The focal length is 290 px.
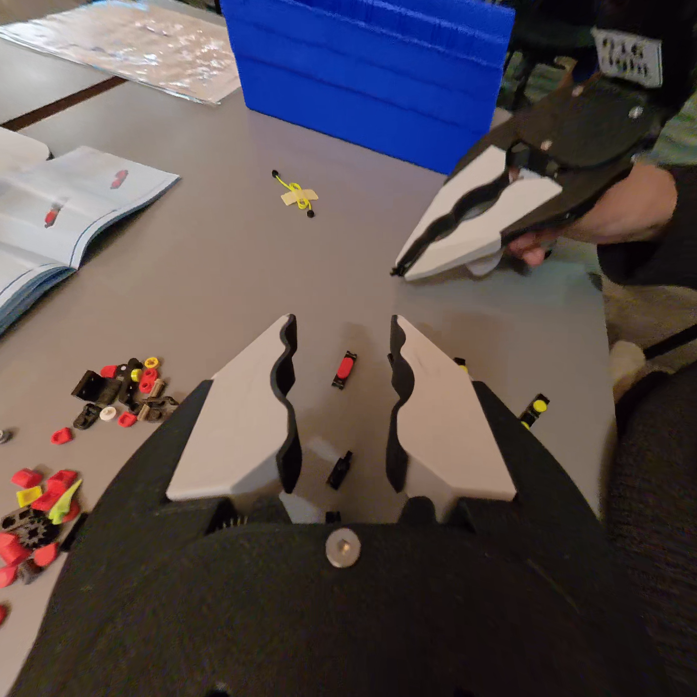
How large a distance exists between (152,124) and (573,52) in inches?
89.07

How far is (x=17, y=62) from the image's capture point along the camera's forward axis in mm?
341

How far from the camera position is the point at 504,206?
0.185 metres

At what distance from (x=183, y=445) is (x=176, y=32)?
65.6cm

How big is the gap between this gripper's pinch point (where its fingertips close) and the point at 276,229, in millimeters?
160

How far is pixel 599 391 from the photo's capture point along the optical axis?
8.84 inches

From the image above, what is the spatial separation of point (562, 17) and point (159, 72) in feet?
7.438

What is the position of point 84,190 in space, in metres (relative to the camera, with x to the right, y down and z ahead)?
(-0.220, -0.131, 0.243)

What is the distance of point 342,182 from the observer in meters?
0.313

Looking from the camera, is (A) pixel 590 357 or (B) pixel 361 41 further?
(B) pixel 361 41

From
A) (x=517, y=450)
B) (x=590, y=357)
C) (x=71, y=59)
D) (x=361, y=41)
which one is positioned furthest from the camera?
(x=71, y=59)

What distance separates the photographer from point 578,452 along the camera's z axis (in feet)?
0.650

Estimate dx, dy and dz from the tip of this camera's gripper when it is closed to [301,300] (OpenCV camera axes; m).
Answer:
(-0.037, -0.023, 0.078)

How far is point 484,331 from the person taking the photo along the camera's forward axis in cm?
23.9

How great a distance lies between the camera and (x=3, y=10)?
6.237 feet

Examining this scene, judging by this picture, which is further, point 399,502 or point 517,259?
point 517,259

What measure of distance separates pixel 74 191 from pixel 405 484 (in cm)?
33.4

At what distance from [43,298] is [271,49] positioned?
31.6cm

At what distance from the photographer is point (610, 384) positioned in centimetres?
22.8

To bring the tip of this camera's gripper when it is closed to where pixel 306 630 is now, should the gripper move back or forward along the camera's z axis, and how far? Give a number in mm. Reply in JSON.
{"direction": "back", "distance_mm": 111}

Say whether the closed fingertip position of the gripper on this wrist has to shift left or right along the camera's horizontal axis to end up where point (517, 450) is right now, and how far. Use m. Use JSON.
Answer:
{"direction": "right", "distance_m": 0.041}

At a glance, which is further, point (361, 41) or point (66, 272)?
point (361, 41)

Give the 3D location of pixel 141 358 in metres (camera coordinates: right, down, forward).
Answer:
(-0.135, 0.006, 0.191)

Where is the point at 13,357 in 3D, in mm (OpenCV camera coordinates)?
(-206, 5, 180)

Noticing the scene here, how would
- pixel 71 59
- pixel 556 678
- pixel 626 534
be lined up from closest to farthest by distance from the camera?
pixel 556 678 < pixel 626 534 < pixel 71 59

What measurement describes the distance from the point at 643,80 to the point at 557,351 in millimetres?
169

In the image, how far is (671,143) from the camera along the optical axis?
7.664 feet
